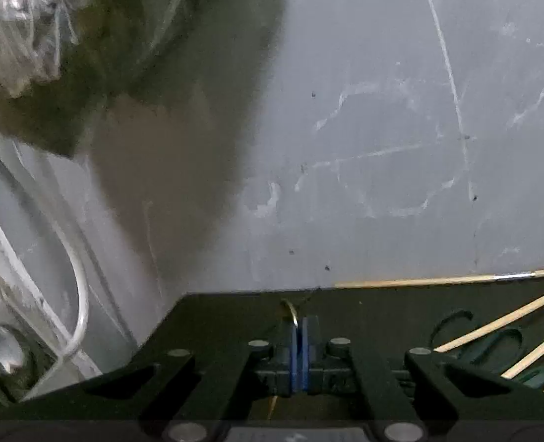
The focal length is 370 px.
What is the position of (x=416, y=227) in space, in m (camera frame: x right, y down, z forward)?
(0.133, 0.005, 0.322)

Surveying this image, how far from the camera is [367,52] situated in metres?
0.26

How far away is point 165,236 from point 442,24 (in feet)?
1.27

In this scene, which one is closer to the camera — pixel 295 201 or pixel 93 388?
pixel 93 388

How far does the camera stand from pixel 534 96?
22.3 cm

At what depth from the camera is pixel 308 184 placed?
0.34 m

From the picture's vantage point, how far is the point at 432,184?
296 millimetres

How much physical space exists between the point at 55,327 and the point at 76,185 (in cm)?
26.0

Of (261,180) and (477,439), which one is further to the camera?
(261,180)

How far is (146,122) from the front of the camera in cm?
37.9

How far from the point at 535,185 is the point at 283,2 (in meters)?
0.26

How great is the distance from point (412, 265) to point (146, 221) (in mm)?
324

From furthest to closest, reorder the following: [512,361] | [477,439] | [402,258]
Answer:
[402,258], [512,361], [477,439]

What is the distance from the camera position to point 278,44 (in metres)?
0.28

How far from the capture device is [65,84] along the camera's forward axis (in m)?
0.22

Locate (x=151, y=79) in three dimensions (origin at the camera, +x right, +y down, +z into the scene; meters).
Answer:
(-0.127, -0.146, 0.349)

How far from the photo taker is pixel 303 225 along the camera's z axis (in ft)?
1.21

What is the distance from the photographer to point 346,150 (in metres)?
0.31

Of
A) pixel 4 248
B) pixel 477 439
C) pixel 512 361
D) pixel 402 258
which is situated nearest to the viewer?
pixel 477 439

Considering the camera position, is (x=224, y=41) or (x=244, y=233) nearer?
(x=224, y=41)

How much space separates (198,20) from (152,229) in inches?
10.55

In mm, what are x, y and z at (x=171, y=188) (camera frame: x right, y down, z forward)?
(-116, -37, 413)

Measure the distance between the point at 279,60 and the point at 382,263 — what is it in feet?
0.71
